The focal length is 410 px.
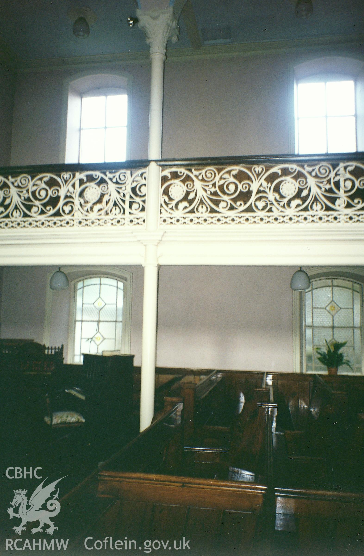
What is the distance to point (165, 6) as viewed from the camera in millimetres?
5035

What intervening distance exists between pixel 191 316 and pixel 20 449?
12.8 ft

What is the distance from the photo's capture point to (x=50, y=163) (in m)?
8.57

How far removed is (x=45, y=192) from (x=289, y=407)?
16.0ft

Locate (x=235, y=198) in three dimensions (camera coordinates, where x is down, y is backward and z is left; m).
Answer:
(-1.19, -6.11, -0.79)

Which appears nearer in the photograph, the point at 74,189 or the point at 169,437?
the point at 169,437

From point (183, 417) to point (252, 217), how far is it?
7.69 ft

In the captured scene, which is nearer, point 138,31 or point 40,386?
point 40,386

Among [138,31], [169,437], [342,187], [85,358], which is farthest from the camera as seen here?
[138,31]

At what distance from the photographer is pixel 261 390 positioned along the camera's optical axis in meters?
3.62

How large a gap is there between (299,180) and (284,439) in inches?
110

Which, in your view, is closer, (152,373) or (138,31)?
(152,373)

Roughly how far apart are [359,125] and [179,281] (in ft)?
15.0

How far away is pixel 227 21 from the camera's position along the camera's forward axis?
741 centimetres

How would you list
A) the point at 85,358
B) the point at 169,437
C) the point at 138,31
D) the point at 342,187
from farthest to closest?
the point at 138,31
the point at 85,358
the point at 342,187
the point at 169,437

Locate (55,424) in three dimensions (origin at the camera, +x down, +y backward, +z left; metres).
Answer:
(1.76, -4.94, 1.52)

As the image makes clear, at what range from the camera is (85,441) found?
5527 mm

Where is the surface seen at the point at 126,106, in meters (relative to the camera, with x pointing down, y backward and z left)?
(-3.64, -8.74, 1.19)

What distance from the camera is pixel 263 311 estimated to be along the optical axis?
7801 millimetres

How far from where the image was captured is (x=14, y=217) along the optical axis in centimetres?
521

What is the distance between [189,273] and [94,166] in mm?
3506

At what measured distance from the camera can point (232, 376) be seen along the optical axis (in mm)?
6926

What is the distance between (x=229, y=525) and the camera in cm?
202
